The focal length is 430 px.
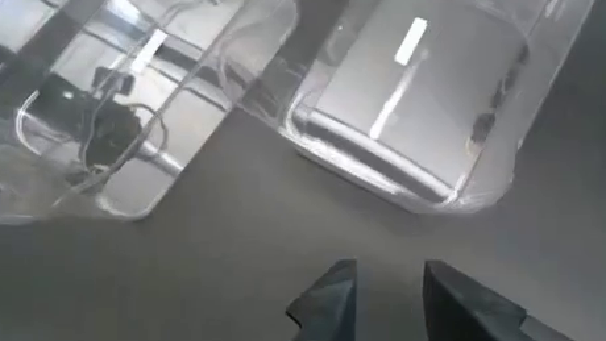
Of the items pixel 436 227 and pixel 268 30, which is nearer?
pixel 436 227

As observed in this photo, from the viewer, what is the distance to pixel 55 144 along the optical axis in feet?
1.199

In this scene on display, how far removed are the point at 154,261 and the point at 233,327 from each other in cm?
7.8

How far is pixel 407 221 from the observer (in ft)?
1.000

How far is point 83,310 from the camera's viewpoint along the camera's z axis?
13.03 inches

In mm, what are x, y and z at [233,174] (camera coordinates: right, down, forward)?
(-52, 4, 334)

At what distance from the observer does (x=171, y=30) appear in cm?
37.1

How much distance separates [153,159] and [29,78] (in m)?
0.133

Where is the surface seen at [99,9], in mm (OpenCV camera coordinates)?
(-169, -134, 387)

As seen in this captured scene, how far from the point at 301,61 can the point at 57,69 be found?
0.667 feet

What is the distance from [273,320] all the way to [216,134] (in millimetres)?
148

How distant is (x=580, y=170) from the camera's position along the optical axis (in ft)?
0.953

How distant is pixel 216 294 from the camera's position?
0.317 m

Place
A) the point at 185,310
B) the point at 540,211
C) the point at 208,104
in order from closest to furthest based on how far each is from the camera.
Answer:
the point at 540,211 → the point at 185,310 → the point at 208,104

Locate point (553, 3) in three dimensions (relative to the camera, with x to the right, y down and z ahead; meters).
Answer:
(0.196, -0.131, 0.322)

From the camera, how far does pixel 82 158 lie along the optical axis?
1.177ft

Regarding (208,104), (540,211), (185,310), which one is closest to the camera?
(540,211)

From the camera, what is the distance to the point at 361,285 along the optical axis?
0.301 m

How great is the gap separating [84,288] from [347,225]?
20.4 centimetres

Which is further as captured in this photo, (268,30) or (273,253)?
(268,30)

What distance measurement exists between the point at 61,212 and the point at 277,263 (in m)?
0.176

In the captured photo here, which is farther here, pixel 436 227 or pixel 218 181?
pixel 218 181

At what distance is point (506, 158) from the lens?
0.302 metres
